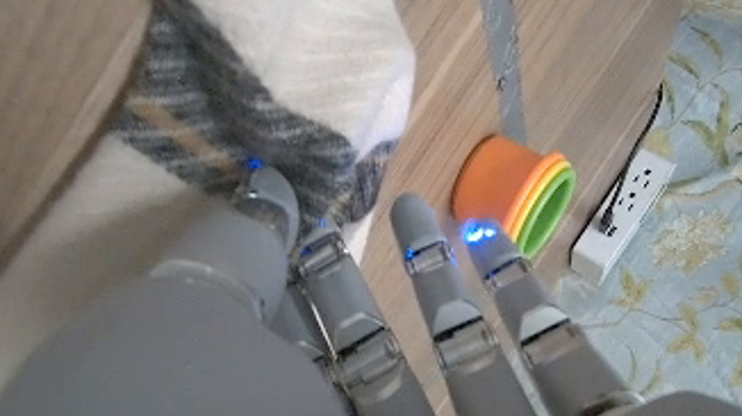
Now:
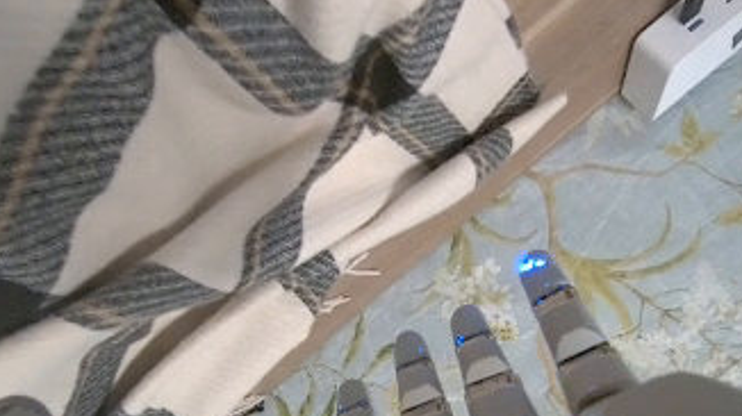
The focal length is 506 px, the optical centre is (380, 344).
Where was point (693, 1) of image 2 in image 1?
[606, 216]
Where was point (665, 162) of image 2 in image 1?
[617, 313]
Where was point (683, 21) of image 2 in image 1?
[603, 230]
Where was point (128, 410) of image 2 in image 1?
out of view
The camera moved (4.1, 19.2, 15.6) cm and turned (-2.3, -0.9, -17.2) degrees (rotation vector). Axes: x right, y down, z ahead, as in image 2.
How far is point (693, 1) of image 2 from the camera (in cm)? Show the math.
Same point in image 1: (606, 216)
Lens distortion: small, but non-square pixels can throw off triangulation
Depth ~ 41.9 cm
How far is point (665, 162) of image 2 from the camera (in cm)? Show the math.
Same point in image 1: (617, 313)
Lens distortion: small, but non-square pixels can throw off triangulation
Depth ~ 48.8 cm
